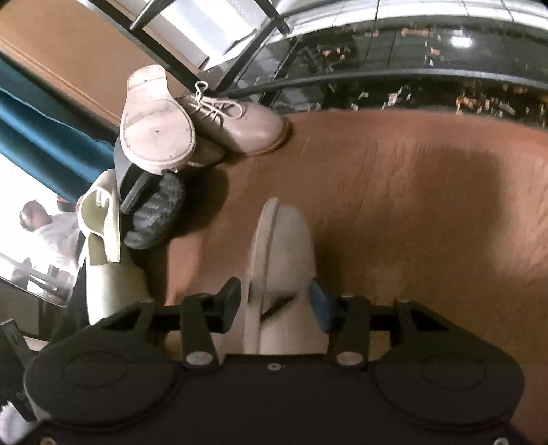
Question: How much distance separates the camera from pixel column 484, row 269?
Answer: ~14.8 cm

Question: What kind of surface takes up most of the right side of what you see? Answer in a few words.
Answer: A plain brown surface

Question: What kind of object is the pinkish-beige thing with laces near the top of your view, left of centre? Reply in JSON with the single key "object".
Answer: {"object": "shoe"}

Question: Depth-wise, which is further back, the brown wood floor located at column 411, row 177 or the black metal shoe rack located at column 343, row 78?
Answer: the black metal shoe rack

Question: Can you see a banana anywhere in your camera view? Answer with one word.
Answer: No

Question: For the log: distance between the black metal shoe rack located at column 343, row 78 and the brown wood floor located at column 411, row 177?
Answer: ~13.8 cm

